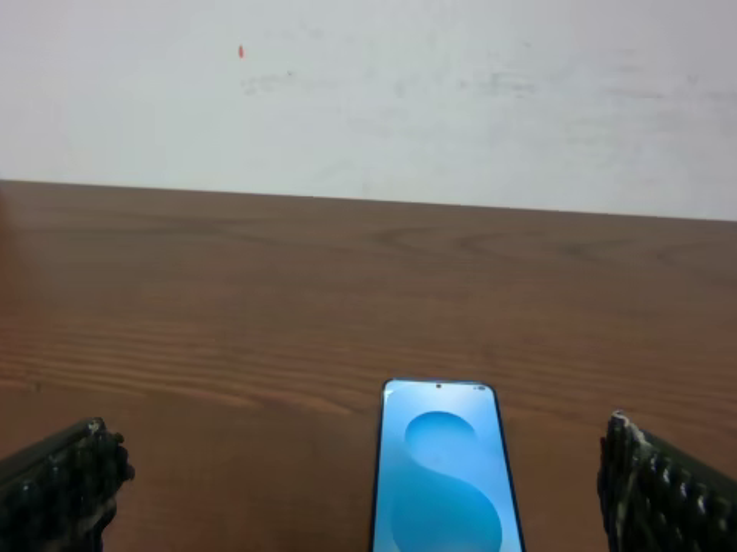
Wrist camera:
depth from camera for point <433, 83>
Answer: 0.541 meters
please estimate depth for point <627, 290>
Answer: 0.457 meters
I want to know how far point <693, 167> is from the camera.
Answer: 0.569 meters
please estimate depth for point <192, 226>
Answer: 0.546 meters
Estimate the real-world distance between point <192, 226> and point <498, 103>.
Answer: 0.361 meters
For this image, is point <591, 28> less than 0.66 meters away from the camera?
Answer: Yes
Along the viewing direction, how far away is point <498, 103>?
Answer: 0.546 meters
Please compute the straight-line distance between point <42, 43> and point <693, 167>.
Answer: 0.749 meters
